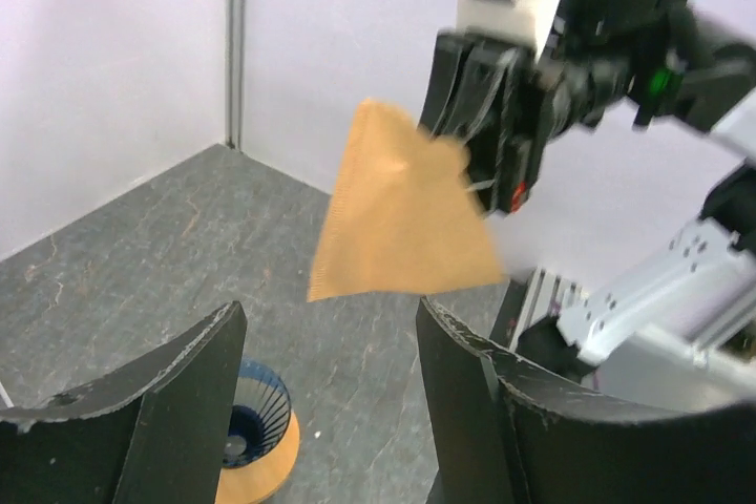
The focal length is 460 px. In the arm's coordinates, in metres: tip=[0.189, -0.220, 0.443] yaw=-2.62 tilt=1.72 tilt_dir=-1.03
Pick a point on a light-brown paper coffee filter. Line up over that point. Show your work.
Light-brown paper coffee filter: at (406, 242)
Where the gripper would land: below the image
Offset right in the image ≈ 0.044 m
Offset up in the image ≈ 0.079 m
Image right, in the arm's axes = (cos(yaw), sin(yaw)) = (cos(-2.62), sin(-2.62)) = (-0.867, -0.498)
Image up, in the arm's axes = (-sin(yaw), cos(yaw)) = (0.498, -0.867)
Move = offset right · image right + offset up · image up = 0.044 · (-0.867, -0.498) + 0.079 · (0.498, -0.867) = (0.001, -0.090) m
Target = tip + move = (0.189, -0.220) + (0.001, -0.090) = (0.190, -0.310) m
Distance to move = √(0.001² + (-0.090)²) = 0.090 m
Lined up to begin with (within 0.02 m)? 0.090 ≥ 0.02, so no
